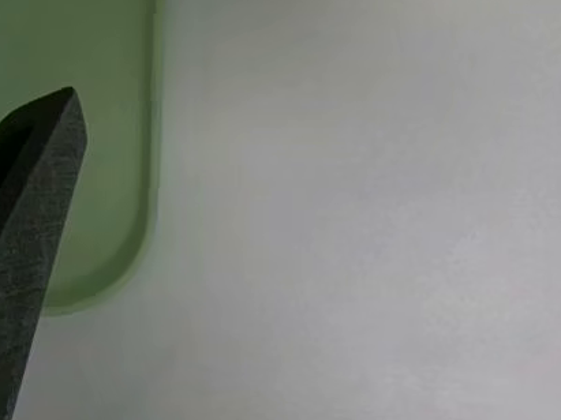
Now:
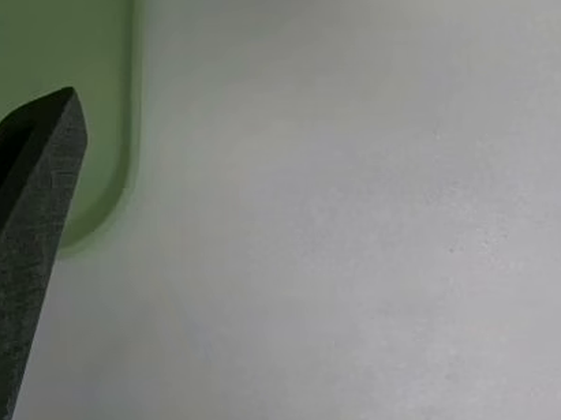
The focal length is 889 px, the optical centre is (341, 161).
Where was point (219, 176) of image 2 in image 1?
[235, 196]
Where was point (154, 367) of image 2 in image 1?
[173, 381]
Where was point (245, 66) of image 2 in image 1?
[261, 88]
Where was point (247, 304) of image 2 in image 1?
[263, 320]
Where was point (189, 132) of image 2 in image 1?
[206, 154]
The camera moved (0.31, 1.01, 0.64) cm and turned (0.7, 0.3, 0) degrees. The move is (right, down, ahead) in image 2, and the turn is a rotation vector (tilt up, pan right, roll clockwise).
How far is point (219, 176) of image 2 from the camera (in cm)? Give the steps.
Same point in image 1: (235, 196)
Lens distortion: small
With the camera's turn undone = (235, 196) rotated by (-0.7, -0.3, 0) degrees = (230, 207)
Shift in y = 207 − 176 = 31 px
Pixels from centre = 207 − 161 = 46 px
Depth = (focal length × move down − pixels from centre × move ahead) / shift = (889 × 1.01 − 46 × 0.64) / 31 = (897.89 − 29.44) / 31 = 868.45 / 31 = 28.0 cm
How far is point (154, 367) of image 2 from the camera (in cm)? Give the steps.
Same point in image 1: (173, 381)
Lens distortion: small
With the camera's turn undone = (173, 381) rotated by (-0.7, -0.3, 0) degrees = (168, 393)
Shift in y = 393 − 367 = 26 px
Pixels from centre = 393 − 161 = 232 px
Depth = (focal length × move down − pixels from centre × move ahead) / shift = (889 × 1.01 − 232 × 0.64) / 26 = (897.89 − 148.48) / 26 = 749.41 / 26 = 28.8 cm
